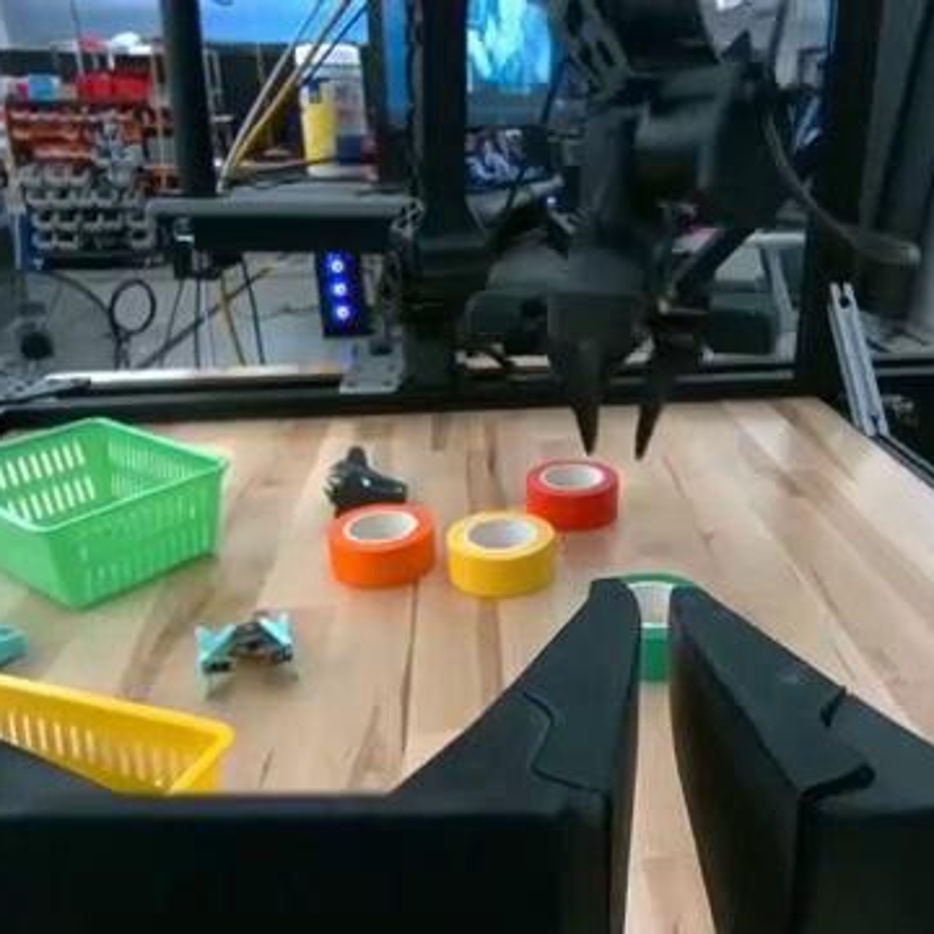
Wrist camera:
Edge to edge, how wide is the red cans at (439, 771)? I don't see any red cans in this image.
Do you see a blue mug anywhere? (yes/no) No.
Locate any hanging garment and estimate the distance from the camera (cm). I don't see the hanging garment anywhere in the frame.
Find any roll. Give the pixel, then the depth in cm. (572, 489), 53.8 centimetres
